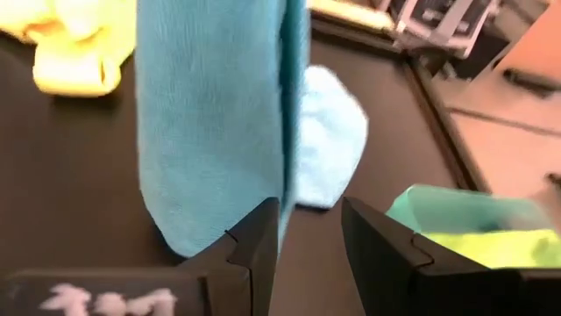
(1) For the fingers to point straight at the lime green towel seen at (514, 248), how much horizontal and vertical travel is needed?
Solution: 217 mm right, then 122 mm down
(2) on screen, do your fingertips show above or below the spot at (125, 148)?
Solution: below
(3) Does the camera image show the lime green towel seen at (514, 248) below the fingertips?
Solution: yes
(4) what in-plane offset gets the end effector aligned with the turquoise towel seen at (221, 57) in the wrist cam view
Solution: 34 mm left, then 54 mm up
